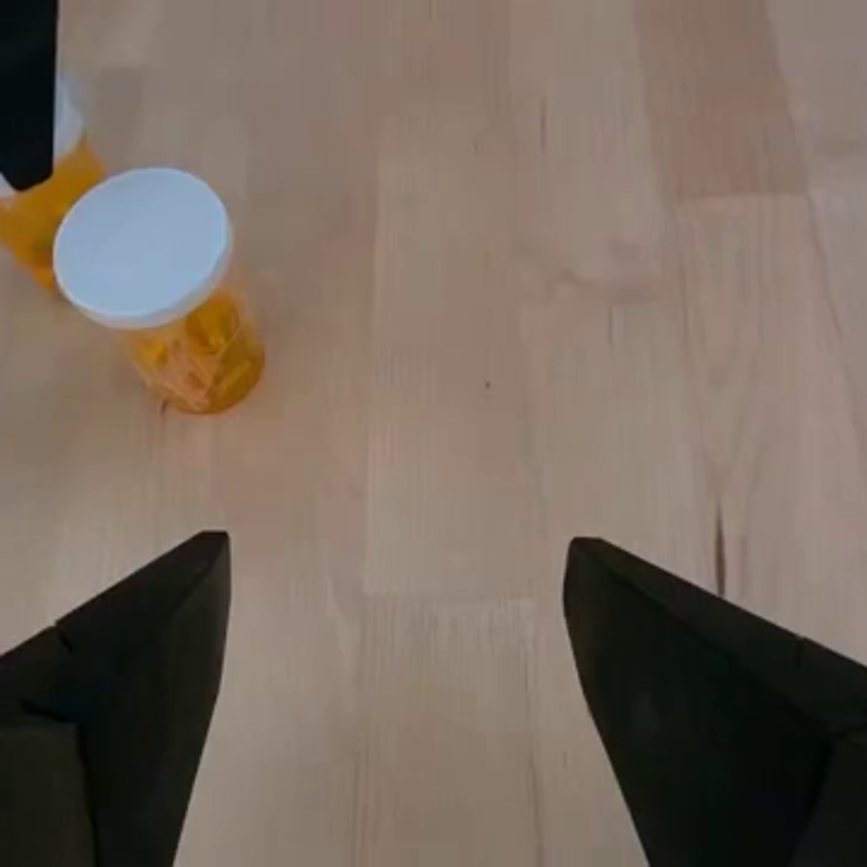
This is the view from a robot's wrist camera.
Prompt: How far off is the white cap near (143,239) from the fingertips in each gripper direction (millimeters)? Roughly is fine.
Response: 57 to the left, 36 up, 104 forward

